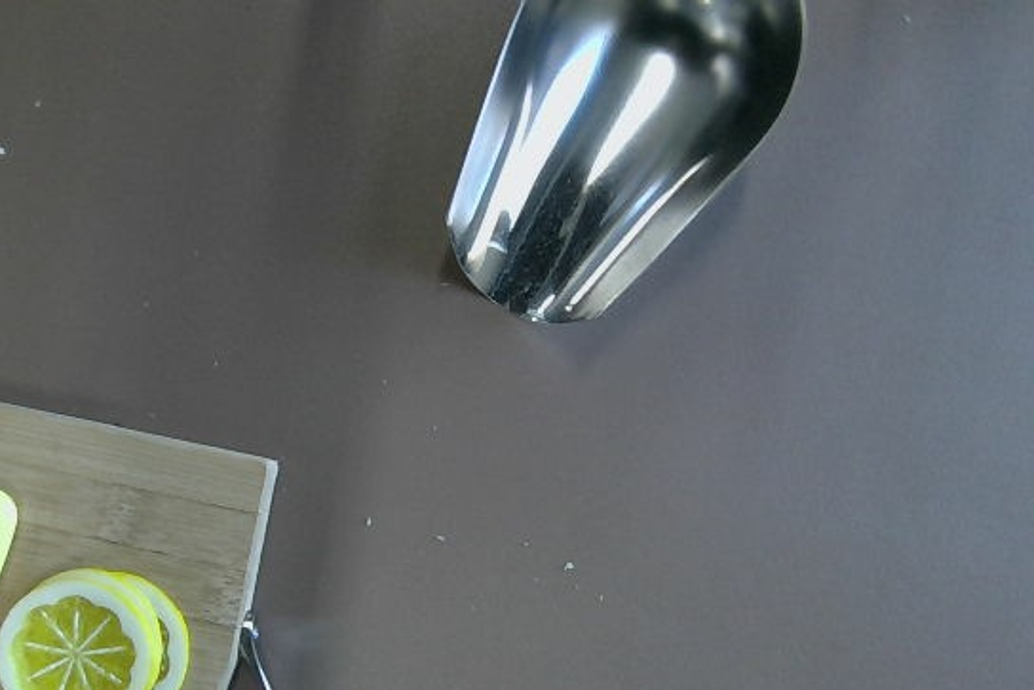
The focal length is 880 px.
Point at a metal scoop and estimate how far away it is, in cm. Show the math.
Position in the image: (626, 154)
Edge pixels: (484, 95), (724, 181)
Apparent size = √((724 − 484)² + (181 − 95)²) = 255 px
Actual size ≈ 9.0 cm
Distance = focal length × actual size ÷ apparent size = 880 × 9.0 ÷ 255 = 31.1 cm
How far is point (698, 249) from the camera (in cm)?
33.9
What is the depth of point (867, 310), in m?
0.34
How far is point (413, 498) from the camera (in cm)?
34.7
